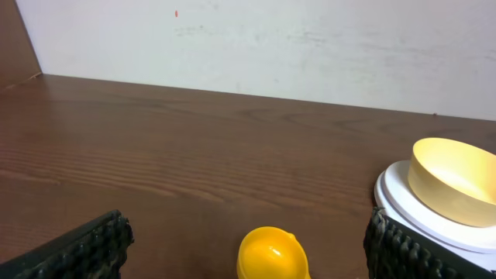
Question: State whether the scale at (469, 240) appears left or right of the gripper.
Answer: right

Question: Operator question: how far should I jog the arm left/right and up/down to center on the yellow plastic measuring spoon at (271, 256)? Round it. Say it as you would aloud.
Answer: right by two centimetres, down by fourteen centimetres

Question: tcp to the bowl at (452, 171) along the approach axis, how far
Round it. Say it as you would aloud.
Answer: twenty centimetres

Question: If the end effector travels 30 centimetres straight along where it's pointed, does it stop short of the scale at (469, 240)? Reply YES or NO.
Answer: NO

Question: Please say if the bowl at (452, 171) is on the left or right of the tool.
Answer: right

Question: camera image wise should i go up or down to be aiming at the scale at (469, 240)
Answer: down

